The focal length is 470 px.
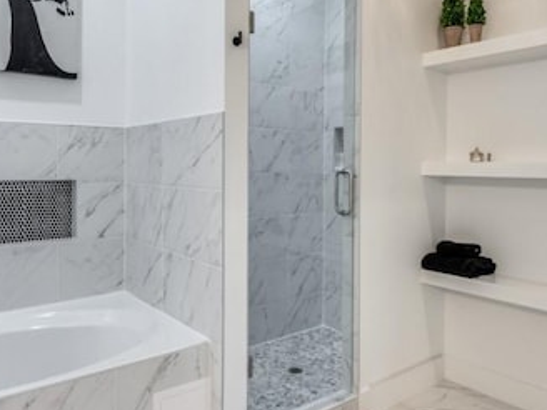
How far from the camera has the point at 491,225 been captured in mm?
2432

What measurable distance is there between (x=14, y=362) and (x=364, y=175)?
178 centimetres

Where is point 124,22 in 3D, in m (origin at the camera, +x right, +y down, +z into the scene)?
(-0.79, -0.97, 2.44)

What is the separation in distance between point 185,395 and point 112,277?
941mm

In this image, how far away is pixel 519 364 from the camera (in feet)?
7.76

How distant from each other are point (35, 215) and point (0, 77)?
661mm

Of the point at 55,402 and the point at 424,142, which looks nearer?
the point at 55,402

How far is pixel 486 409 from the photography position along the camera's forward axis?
2.37 m

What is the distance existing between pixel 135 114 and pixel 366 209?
1.25 m

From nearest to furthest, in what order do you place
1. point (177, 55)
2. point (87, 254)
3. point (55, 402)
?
1. point (55, 402)
2. point (177, 55)
3. point (87, 254)

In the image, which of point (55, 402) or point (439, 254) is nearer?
point (55, 402)

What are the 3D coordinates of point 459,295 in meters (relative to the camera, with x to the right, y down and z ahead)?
(1.00, 0.48, 2.60)

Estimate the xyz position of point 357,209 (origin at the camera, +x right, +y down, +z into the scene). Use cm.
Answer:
(39, 1, 223)

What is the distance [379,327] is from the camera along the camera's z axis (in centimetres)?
234

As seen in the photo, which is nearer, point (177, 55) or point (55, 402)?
point (55, 402)

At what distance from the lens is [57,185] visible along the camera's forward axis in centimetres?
234

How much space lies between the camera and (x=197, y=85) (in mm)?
1909

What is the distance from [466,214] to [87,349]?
201cm

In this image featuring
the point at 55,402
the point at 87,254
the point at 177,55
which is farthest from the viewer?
the point at 87,254

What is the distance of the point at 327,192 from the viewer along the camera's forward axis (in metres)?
2.32

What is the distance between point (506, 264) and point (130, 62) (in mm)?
2162

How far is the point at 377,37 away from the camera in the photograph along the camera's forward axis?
7.29ft

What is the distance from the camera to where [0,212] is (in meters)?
2.18
